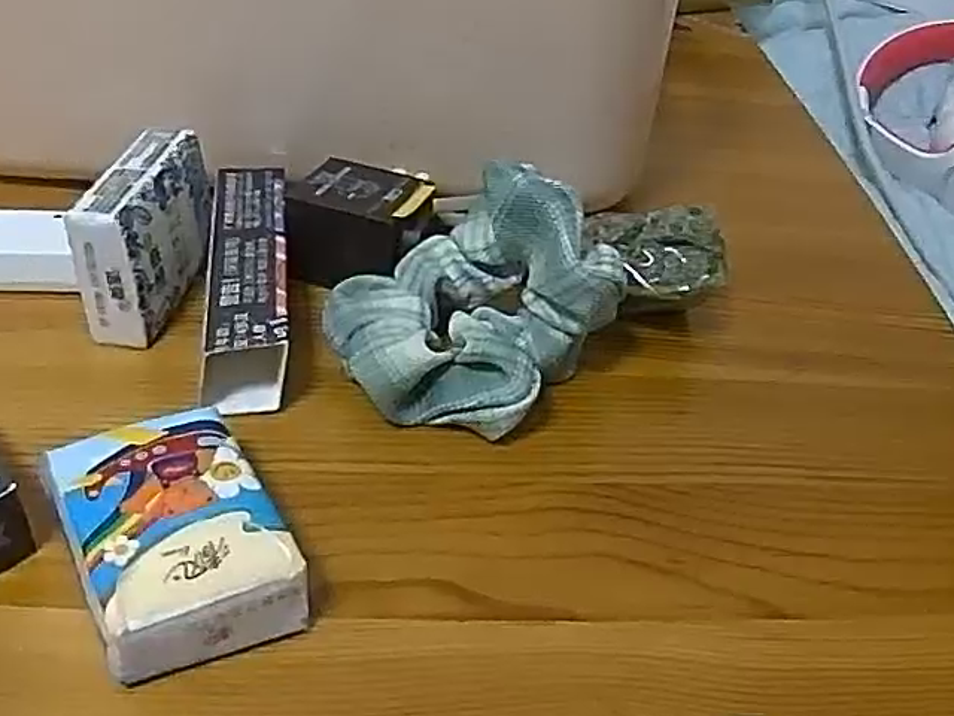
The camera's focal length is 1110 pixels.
Operator: Moving the tissue pack away from the photo's centre by pushing: which side is the pusher on, left or right?
Robot: right
Operator: For the shortest reach from an image edge to the tissue pack, should the arm enter from the right or left edge?
Robot: left
